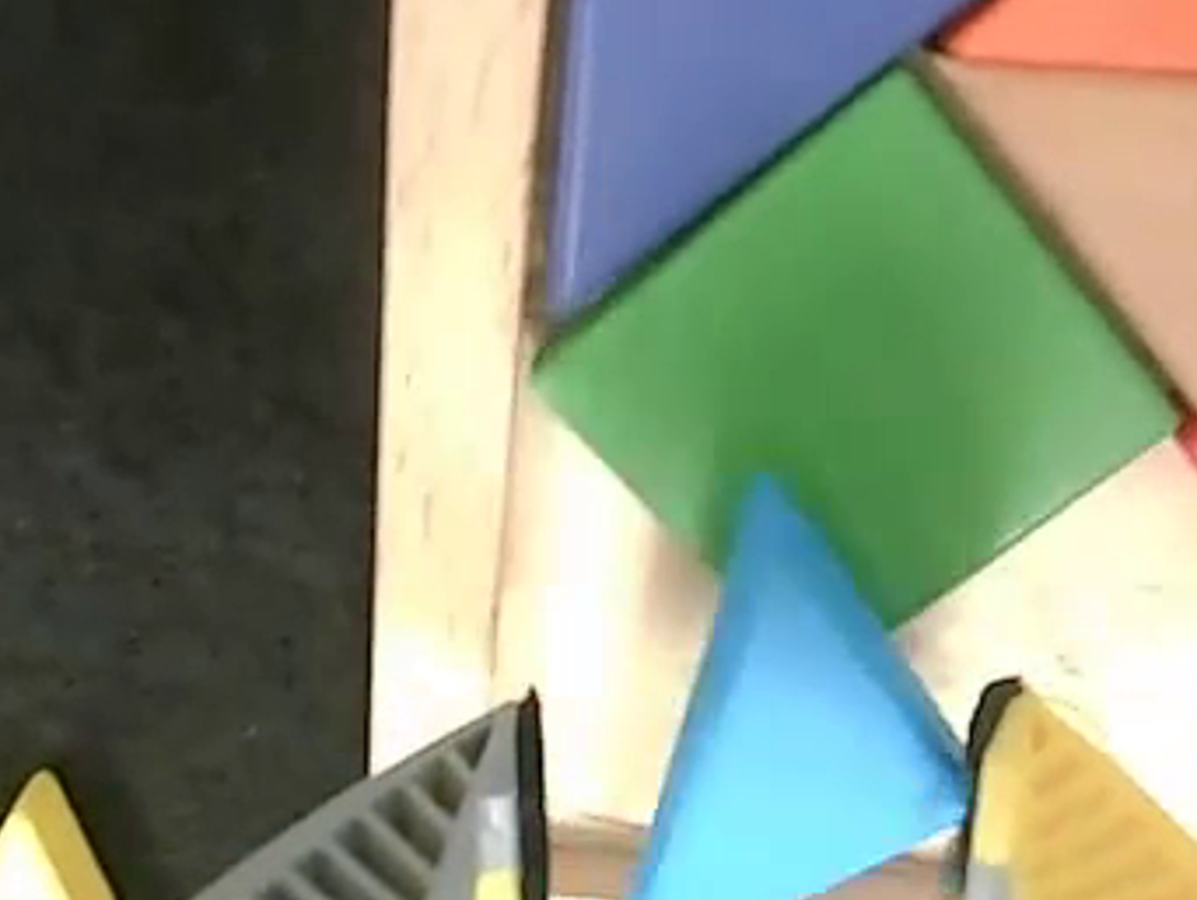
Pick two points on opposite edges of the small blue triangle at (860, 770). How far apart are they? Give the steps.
Real size ~ 2.2 cm
Opposite edges: (682, 719), (965, 800)
Size in pixels = sqrt((965 - 682)**2 + (800 - 719)**2) = 294 px
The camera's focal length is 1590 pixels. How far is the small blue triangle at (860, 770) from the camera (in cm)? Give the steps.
Distance from the camera = focal length * real size / size in pixels = 1590 * 2.2 / 294 = 11.9 cm
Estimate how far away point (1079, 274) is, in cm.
11.8
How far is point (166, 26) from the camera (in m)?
0.117
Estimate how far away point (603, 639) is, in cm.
13.7
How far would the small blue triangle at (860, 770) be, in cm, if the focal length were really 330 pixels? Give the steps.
Distance from the camera = focal length * real size / size in pixels = 330 * 2.2 / 294 = 2.5 cm
